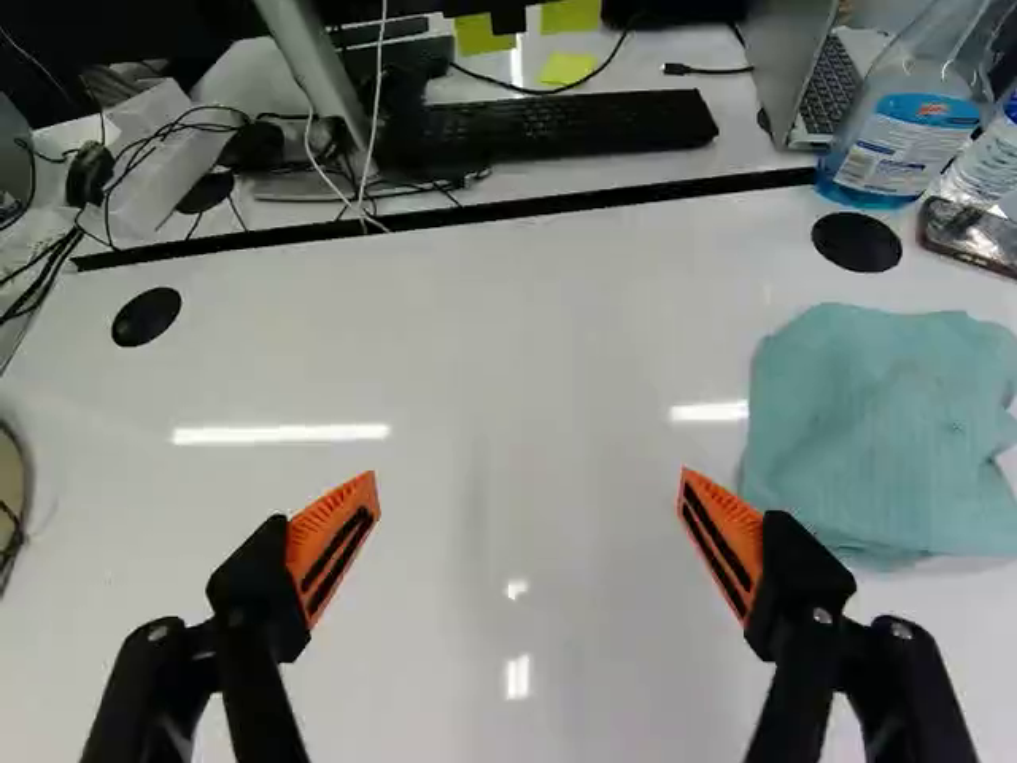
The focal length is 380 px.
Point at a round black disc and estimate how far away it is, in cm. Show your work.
Location: (855, 242)
Endpoints: (812, 243), (900, 243)
Size in pixels = 900 - 812 = 88 px
Actual size ≈ 9.3 cm
Depth = focal length * actual size / size in pixels = 380 * 9.3 / 88 = 40.2 cm
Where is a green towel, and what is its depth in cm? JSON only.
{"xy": [881, 422], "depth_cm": 28.1}
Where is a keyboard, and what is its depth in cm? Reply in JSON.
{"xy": [485, 134], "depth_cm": 49.6}
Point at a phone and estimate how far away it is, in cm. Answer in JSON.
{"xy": [951, 231], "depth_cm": 38.9}
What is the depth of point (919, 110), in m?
0.333
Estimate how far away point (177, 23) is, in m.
0.389
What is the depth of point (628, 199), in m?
0.482
